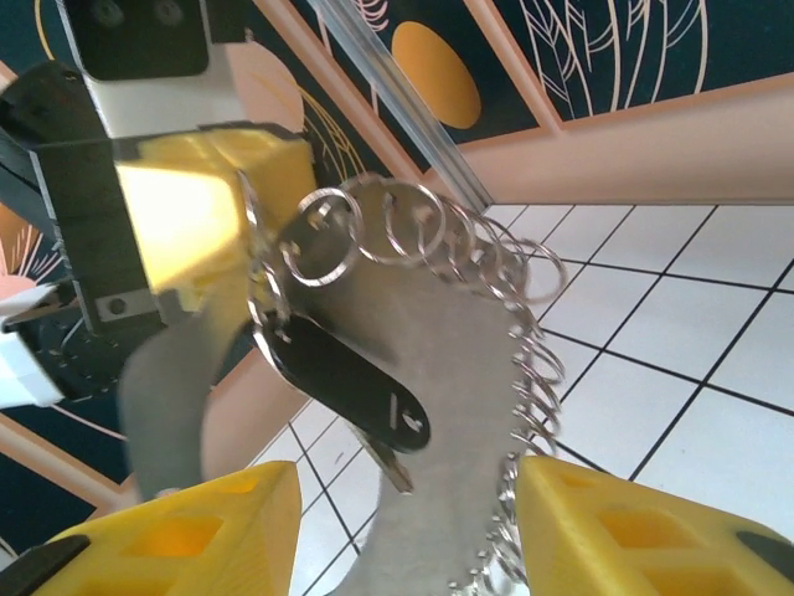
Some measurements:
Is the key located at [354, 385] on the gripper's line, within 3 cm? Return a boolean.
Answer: True
